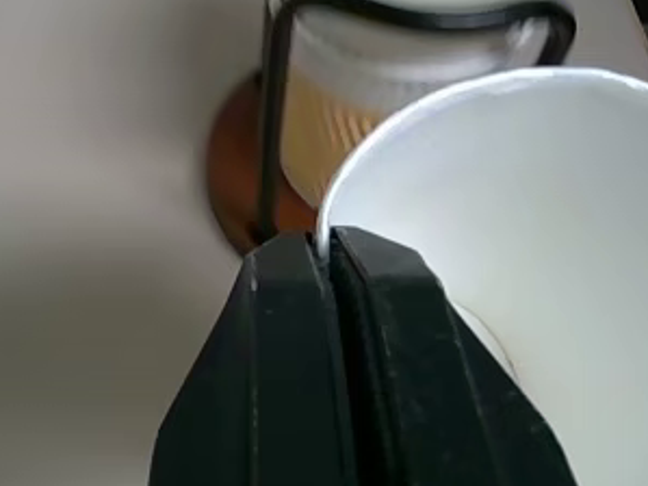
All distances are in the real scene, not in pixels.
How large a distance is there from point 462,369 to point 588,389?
0.088 metres

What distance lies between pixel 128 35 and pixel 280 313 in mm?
277

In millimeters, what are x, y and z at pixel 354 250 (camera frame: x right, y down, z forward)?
(3, 1, 85)

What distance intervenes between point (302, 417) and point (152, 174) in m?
0.244

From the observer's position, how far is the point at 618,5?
0.358 metres

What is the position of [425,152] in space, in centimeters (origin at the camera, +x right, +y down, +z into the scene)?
(1.4, -1.3, 12.1)

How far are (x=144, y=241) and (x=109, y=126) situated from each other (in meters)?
0.049

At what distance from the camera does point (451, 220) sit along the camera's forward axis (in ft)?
0.466

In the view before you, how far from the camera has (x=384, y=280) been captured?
7.7 centimetres

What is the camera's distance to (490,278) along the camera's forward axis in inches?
6.16

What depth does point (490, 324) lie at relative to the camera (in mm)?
166

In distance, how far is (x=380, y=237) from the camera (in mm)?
90

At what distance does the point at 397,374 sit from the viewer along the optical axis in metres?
0.068

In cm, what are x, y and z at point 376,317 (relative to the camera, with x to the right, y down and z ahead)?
(0.4, 0.6, 7.3)

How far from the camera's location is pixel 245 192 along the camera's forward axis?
11.59 inches

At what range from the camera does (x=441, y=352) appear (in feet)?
0.230

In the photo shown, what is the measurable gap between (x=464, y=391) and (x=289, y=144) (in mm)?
195
